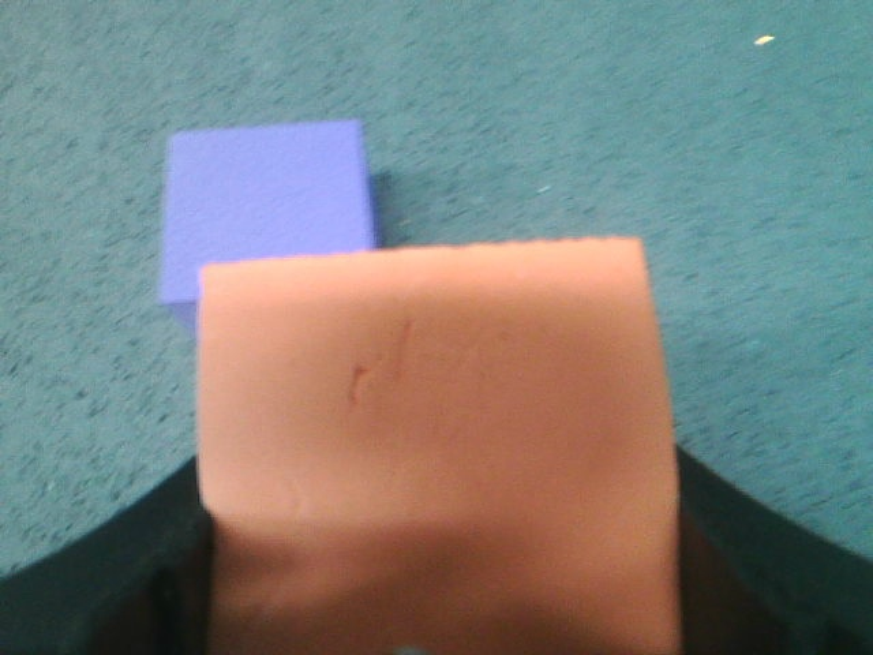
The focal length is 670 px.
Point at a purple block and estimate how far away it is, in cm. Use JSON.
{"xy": [280, 190], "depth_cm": 20.4}
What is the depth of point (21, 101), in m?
0.298
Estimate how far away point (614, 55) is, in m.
0.308
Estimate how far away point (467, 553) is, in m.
0.083
